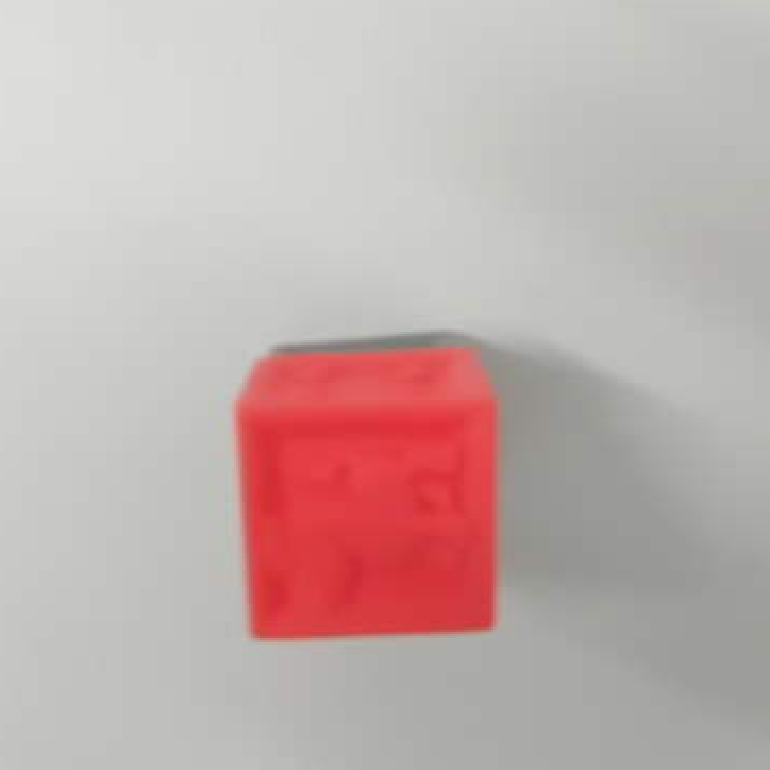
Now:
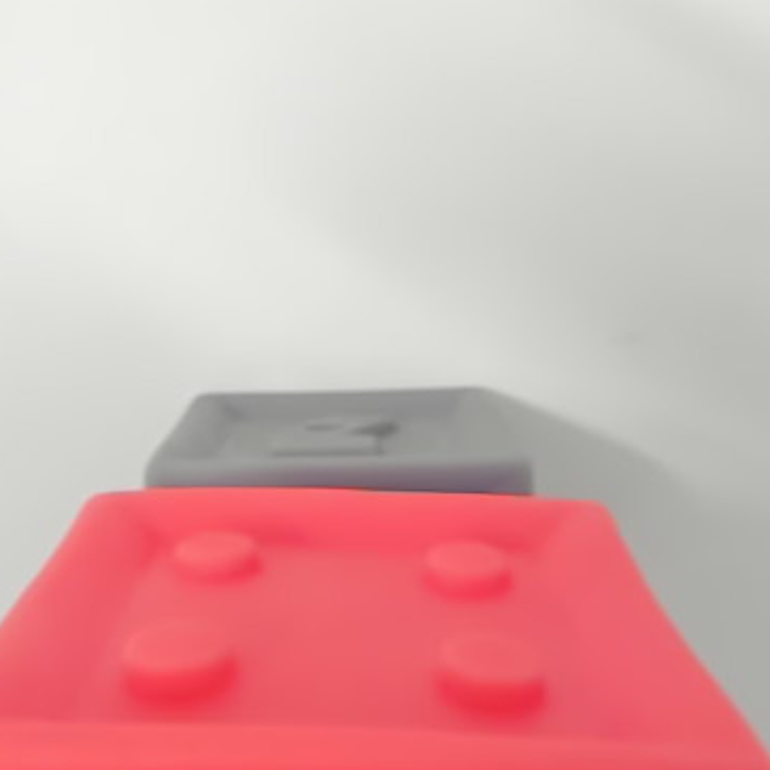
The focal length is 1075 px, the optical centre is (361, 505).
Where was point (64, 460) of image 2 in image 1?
[190, 393]
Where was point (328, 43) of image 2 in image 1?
[340, 126]
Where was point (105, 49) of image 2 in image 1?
[206, 139]
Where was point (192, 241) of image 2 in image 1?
[263, 251]
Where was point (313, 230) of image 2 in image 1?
[337, 239]
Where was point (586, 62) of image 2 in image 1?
[496, 127]
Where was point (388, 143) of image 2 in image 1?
[379, 183]
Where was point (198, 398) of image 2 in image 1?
[271, 348]
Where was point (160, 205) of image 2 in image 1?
[243, 230]
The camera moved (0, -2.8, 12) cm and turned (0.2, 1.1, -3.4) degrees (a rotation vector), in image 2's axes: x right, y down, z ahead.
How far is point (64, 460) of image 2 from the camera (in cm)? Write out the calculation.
Match in image 1: (190, 393)
Lens distortion: small
Corrected for the turn = (190, 393) rotated by (-0.2, -1.1, 3.4) degrees = (176, 386)
Parallax in x = 176 − 64 = 112 px
Pixels from centre = 176 − 361 = -185 px
Depth = (focal length × move right − pixels from centre × move ahead) ÷ parallax = (1075 × 0 − (-185) × 12) ÷ 112 = (0 − (-2220)) ÷ 112 = 2220 ÷ 112 = 19.8 cm
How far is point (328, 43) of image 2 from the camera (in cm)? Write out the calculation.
Match in image 1: (340, 126)
Lens distortion: small
Corrected for the turn = (340, 126) rotated by (-0.2, -1.1, 3.4) degrees = (342, 129)
Parallax in y = 129 − 43 = 86 px
Pixels from centre = 129 − 505 = -376 px
Depth = (focal length × move down − pixels from centre × move ahead) ÷ parallax = (1075 × (-2.8) − (-376) × 12) ÷ 86 = (-3010 − (-4512)) ÷ 86 = 1502 ÷ 86 = 17.5 cm
